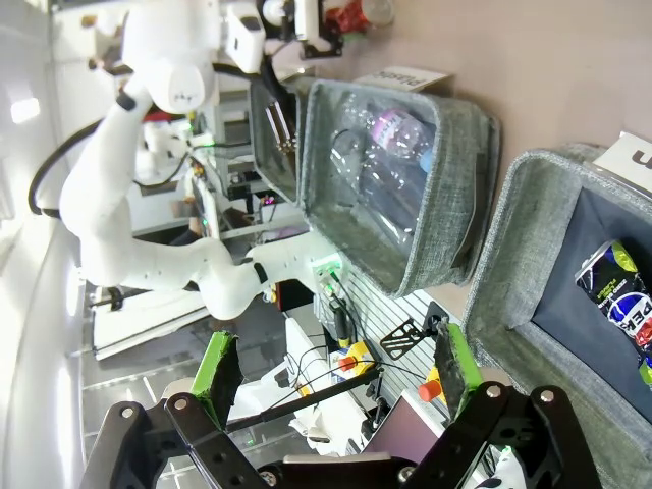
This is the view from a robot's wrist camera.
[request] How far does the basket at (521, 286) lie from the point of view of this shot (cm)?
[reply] 36.6 centimeters.
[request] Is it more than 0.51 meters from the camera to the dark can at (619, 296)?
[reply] No.
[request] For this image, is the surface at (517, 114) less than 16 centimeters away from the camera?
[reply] No.
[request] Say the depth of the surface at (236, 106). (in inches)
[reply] 97.8 inches.
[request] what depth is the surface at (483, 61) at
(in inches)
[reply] 13.5 inches.
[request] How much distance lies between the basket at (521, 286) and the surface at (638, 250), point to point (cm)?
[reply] 14.4 centimeters.
